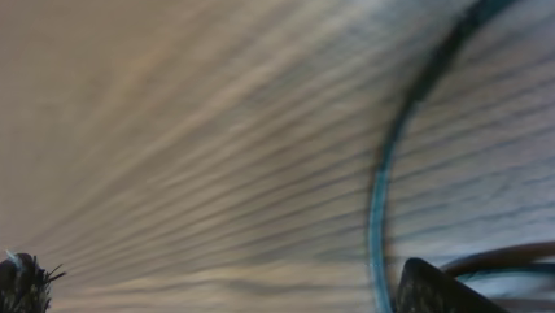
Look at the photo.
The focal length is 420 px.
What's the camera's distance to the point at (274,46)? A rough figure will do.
It's about 18 cm away.
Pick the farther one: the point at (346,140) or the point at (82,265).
the point at (82,265)
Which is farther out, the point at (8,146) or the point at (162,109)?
That's the point at (8,146).
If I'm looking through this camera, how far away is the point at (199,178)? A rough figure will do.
I'd say 22 cm.
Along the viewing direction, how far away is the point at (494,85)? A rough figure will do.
That's 15 cm.
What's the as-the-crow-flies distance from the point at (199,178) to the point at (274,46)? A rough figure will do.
Around 8 cm.
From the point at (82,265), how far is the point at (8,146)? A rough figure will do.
About 10 cm, straight-line.
